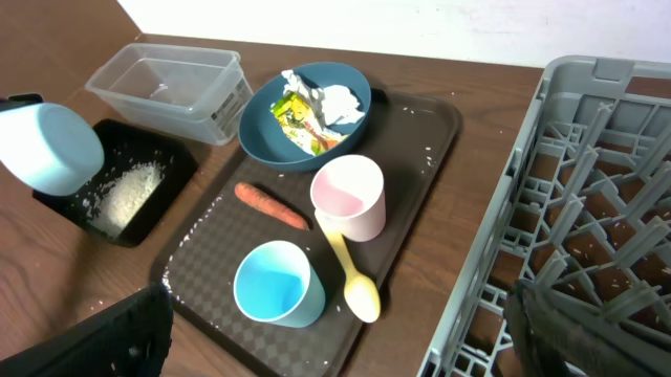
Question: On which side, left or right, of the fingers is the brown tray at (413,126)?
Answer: right

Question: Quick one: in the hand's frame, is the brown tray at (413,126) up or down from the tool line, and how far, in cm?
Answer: down 4.9 cm

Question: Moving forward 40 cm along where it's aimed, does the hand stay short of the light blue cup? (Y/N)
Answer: N

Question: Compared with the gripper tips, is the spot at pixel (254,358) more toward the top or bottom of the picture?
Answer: bottom

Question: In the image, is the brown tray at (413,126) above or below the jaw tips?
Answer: above

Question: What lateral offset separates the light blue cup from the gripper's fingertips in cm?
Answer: left 5.9 cm

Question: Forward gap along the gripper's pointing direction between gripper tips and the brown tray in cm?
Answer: around 39.8 cm

